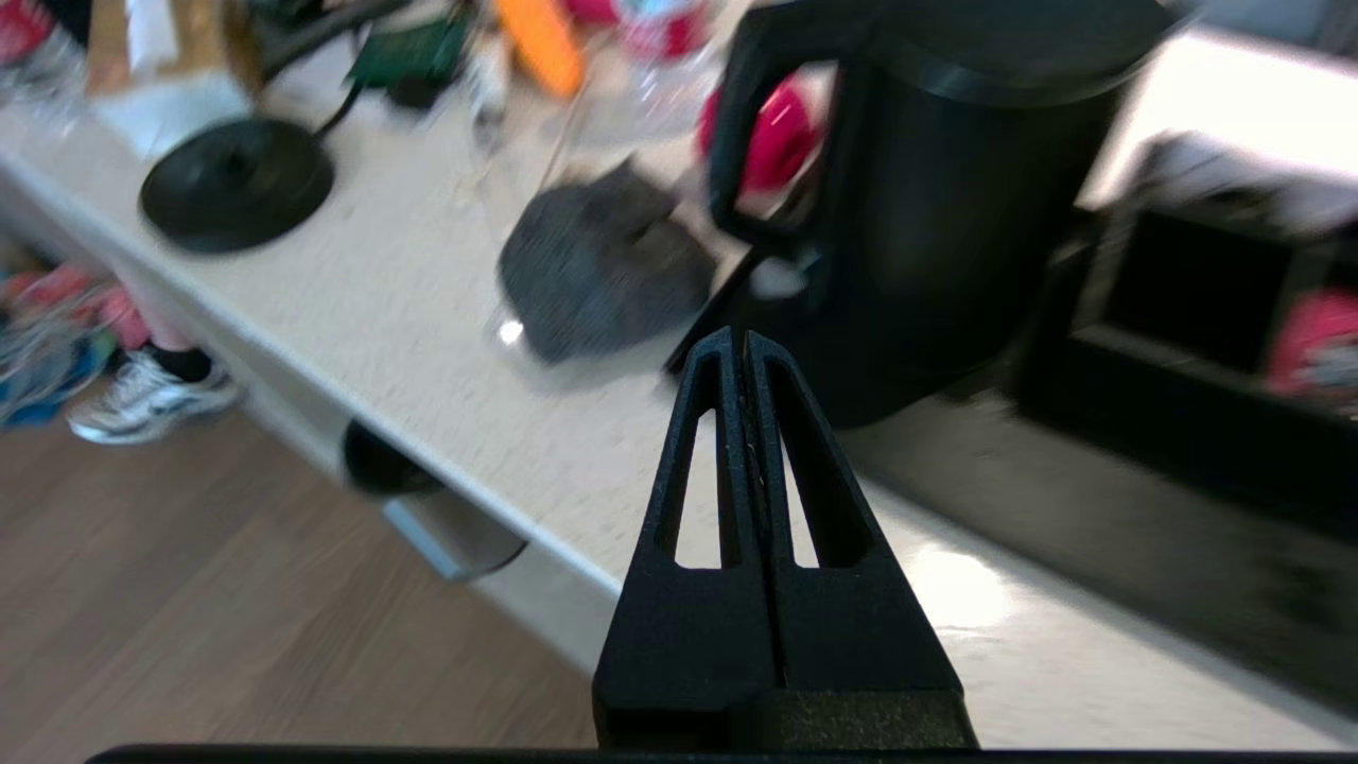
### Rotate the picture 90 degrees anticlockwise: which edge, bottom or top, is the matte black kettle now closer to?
Top

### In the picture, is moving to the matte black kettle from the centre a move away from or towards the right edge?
Towards

